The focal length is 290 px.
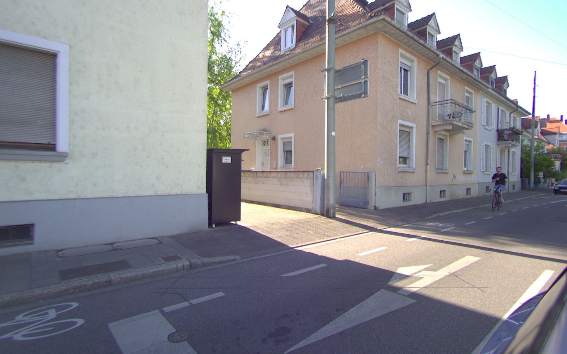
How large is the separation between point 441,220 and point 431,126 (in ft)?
23.6

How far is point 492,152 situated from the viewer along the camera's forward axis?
22294 mm

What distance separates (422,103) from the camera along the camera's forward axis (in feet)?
47.8

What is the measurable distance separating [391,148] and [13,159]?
12.3m

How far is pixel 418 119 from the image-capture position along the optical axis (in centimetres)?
1438

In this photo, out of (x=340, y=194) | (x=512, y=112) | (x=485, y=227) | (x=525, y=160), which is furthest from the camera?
(x=525, y=160)

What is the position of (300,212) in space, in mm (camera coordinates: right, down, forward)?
(706, 1276, 9956)

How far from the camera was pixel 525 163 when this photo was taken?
101 feet

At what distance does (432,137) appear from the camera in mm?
15432

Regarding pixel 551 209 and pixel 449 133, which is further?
pixel 449 133

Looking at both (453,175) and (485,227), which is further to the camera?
(453,175)

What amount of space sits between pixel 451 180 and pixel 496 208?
365 cm

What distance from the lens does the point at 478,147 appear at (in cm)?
2017

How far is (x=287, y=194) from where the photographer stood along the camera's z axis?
11.2m

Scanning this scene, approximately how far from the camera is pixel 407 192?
1432cm

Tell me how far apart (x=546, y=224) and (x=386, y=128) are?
6.09m

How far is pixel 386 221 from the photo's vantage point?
9.42m

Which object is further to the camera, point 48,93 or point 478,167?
point 478,167

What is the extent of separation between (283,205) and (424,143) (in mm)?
8406

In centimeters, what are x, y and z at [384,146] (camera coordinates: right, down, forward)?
(446, -110, 1246)

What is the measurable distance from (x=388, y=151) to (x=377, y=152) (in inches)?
29.5

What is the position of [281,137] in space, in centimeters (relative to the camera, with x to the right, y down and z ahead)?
(10, -199, 1688)

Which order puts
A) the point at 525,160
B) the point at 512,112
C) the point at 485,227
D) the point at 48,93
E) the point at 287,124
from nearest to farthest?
the point at 48,93
the point at 485,227
the point at 287,124
the point at 512,112
the point at 525,160
